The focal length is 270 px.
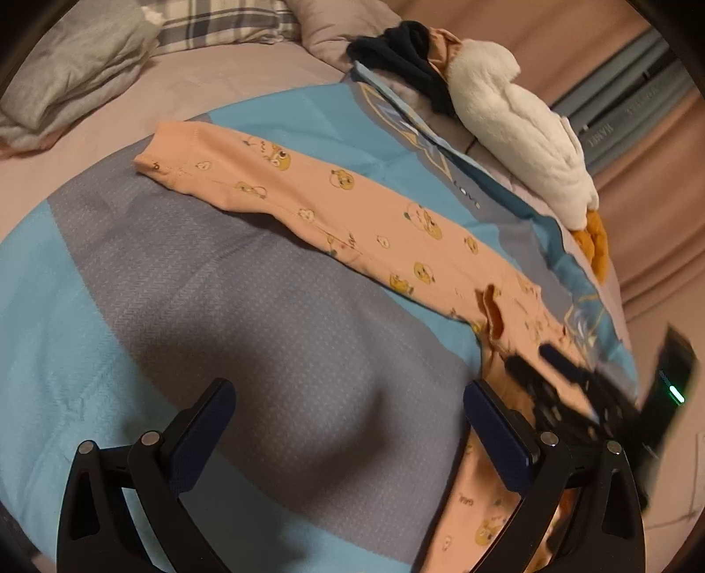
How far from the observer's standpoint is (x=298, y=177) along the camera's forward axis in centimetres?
22.1

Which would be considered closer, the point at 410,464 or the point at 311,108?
the point at 410,464

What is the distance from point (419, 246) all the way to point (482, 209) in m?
0.24

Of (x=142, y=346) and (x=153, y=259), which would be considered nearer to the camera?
(x=142, y=346)

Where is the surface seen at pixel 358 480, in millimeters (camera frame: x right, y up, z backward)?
(5, -114, -148)

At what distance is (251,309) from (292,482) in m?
0.11

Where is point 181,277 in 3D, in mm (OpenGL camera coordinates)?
(-106, 16, -147)

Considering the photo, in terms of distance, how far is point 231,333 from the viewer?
0.495ft

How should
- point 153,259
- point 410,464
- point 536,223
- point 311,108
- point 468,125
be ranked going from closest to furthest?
1. point 153,259
2. point 410,464
3. point 311,108
4. point 468,125
5. point 536,223

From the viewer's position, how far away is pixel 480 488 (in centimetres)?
18.0

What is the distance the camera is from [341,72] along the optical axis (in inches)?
16.73

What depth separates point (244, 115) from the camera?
228mm

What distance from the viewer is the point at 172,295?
5.50 inches

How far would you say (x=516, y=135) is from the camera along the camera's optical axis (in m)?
0.36

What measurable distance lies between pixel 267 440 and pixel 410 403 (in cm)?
10.7

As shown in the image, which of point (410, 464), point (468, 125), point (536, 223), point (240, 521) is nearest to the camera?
point (240, 521)

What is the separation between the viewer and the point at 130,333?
0.387 feet

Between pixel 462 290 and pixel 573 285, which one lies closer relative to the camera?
pixel 462 290

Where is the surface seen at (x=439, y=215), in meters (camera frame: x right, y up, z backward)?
(0.112, 0.110, -0.320)

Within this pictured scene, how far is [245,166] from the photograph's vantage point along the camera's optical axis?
19.6 cm

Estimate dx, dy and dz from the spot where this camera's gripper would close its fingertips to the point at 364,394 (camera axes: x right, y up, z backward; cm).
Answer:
(0.9, -2.7, -4.5)

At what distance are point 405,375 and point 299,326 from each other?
88 mm

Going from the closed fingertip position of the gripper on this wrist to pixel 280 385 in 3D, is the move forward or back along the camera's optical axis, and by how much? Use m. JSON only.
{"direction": "forward", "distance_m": 0.022}

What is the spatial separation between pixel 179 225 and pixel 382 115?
1.252ft

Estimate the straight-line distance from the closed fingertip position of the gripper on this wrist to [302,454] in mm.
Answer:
62

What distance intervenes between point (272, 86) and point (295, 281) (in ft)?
1.10

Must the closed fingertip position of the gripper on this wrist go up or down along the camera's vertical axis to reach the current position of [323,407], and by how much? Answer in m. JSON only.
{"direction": "down", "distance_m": 0.030}
